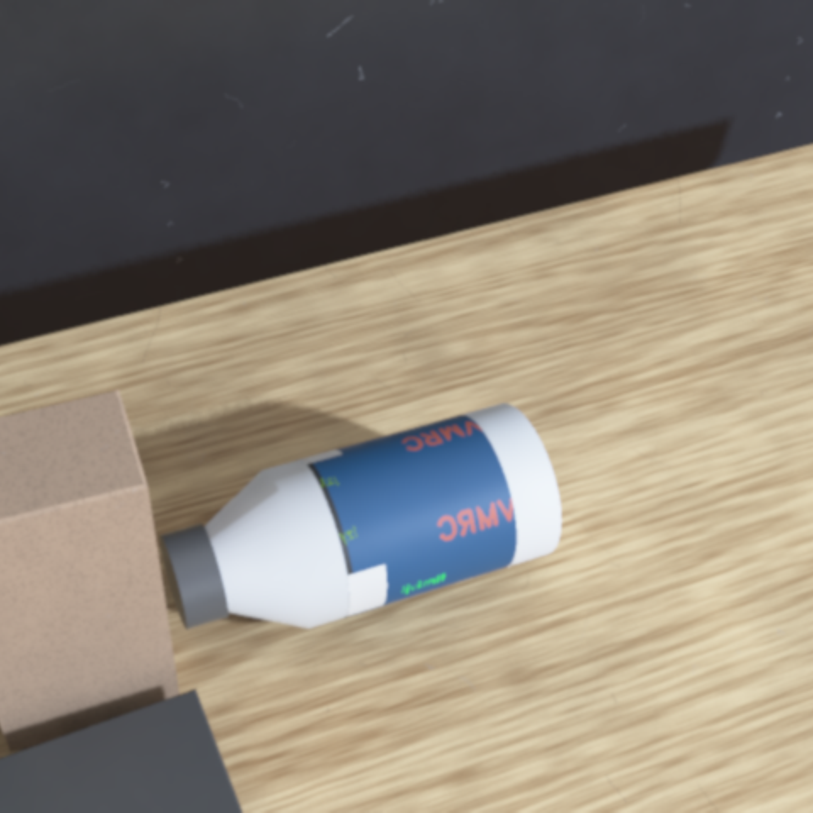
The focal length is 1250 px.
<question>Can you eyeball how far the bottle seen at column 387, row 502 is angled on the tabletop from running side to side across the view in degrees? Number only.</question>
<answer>23</answer>
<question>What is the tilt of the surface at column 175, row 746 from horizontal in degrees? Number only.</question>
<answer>0</answer>
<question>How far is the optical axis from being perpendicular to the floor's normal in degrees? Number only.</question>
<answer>49</answer>
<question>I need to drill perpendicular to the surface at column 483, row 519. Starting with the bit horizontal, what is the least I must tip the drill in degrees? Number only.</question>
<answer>38</answer>
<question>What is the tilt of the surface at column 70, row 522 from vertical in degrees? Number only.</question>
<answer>0</answer>
